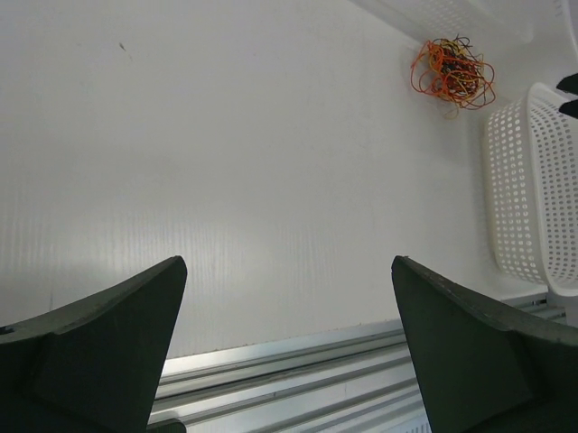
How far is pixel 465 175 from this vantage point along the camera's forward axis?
585mm

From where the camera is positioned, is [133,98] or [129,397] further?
[133,98]

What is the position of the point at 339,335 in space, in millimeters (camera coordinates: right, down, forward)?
(55, 130, 406)

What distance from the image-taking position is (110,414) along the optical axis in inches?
3.47

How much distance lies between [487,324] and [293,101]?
36.1cm

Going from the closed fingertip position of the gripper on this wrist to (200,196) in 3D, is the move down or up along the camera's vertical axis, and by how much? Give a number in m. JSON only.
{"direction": "up", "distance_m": 0.041}

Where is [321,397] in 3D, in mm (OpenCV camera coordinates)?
(33, 191, 383)

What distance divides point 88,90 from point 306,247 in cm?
24.9

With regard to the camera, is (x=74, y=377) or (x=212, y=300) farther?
(x=212, y=300)

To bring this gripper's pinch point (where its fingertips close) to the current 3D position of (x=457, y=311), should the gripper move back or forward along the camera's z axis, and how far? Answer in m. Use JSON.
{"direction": "back", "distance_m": 0.059}

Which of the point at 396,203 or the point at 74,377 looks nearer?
the point at 74,377

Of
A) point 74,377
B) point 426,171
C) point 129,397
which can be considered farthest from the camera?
point 426,171

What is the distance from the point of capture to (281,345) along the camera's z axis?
14.29 inches

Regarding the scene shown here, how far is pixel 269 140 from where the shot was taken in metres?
0.38

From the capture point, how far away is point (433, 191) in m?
0.53

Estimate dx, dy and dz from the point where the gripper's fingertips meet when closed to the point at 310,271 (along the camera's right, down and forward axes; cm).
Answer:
(2.3, 3.7, 24.1)

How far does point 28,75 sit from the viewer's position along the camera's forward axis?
263mm

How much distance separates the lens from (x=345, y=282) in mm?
417

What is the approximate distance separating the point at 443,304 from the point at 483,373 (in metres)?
0.02

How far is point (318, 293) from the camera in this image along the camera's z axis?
395mm

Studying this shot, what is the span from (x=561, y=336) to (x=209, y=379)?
0.31 metres

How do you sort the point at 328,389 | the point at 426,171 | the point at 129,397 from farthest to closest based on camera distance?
the point at 426,171 → the point at 328,389 → the point at 129,397

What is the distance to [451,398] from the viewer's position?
0.309ft

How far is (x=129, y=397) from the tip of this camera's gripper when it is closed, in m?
0.07

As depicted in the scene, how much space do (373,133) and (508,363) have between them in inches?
16.89

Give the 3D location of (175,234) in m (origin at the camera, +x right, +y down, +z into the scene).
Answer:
(-0.102, 0.011, 0.313)

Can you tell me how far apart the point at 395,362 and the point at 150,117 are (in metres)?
0.40
